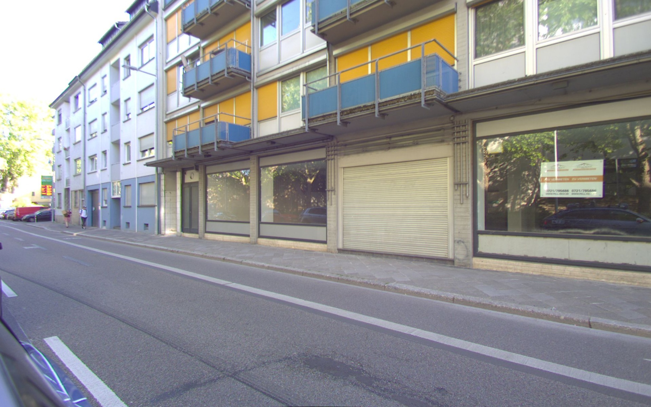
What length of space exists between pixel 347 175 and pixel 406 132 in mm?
2285

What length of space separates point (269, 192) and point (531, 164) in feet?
32.3

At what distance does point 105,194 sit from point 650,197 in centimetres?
3317

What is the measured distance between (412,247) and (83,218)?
2740 centimetres

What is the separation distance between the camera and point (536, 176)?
13.6 meters

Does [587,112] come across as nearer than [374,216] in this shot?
Yes

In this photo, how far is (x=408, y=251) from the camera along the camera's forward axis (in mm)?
8965

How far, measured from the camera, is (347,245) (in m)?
10.2

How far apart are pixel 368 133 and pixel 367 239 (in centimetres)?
298

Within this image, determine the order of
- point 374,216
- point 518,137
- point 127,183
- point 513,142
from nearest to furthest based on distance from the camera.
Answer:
1. point 518,137
2. point 513,142
3. point 374,216
4. point 127,183

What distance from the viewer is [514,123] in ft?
24.0

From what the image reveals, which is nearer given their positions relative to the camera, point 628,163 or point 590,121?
point 590,121

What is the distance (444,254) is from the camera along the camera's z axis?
8281mm

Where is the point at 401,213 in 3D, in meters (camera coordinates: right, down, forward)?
(2.18, 0.29, 9.06)

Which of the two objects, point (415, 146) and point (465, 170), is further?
point (415, 146)

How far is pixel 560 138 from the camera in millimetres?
7853

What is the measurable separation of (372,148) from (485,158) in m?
2.89

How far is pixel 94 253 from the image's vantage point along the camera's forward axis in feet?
40.6

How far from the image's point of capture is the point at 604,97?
245 inches

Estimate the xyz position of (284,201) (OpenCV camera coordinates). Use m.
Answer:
(-2.06, -0.06, 19.55)

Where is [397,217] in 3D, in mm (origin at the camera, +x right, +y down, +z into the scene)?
(2076, 405, 9122)

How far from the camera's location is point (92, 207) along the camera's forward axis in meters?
28.8

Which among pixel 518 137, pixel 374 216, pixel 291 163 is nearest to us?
pixel 518 137
